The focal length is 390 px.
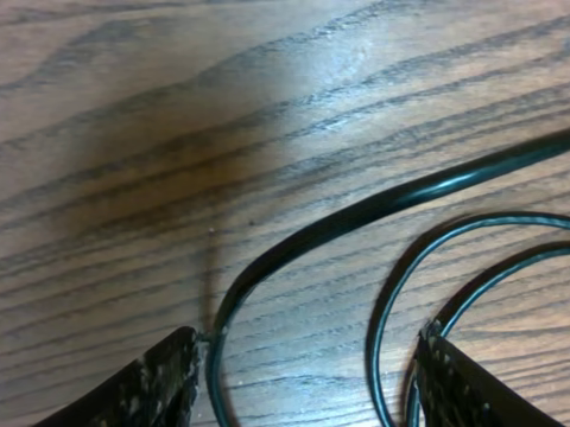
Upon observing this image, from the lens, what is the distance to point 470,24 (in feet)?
0.389

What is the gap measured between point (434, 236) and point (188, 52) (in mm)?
100

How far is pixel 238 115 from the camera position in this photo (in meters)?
0.120

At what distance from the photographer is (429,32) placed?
4.66 inches

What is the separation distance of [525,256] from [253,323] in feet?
0.339

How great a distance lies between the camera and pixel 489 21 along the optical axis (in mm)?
119

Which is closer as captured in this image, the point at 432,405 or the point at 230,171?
the point at 432,405

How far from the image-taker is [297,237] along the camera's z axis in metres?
0.130

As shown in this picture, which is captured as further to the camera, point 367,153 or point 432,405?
point 367,153

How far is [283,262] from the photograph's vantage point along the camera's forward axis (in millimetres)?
132

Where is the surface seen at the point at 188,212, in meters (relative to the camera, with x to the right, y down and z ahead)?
(-0.031, 0.000, 0.126)

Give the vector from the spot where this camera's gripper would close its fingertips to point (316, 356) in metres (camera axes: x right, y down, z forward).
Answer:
(0.005, 0.019, 0.046)

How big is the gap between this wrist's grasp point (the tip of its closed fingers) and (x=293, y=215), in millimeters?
47

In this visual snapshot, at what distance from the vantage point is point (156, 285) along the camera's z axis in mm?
131

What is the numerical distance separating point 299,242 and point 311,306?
0.024 m

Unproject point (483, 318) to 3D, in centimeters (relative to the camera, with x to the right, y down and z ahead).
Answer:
(7.7, 4.1, 14.3)

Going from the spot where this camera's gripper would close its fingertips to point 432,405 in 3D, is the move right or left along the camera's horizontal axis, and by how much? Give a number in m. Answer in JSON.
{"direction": "right", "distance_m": 0.026}

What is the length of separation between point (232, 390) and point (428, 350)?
83 millimetres

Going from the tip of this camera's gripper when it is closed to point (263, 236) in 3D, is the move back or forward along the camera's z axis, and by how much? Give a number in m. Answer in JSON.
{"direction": "forward", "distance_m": 0.035}

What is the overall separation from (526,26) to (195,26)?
0.105 meters

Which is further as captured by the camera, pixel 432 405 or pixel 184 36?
pixel 184 36

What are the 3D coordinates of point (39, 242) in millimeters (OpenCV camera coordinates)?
(-76, 9, 125)

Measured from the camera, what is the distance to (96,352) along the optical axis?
5.29 inches

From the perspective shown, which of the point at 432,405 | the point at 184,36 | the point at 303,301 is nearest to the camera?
the point at 432,405

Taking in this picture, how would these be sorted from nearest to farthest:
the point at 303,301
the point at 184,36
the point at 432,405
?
the point at 432,405
the point at 184,36
the point at 303,301

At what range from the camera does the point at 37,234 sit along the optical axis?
124mm

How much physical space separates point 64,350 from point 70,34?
99mm
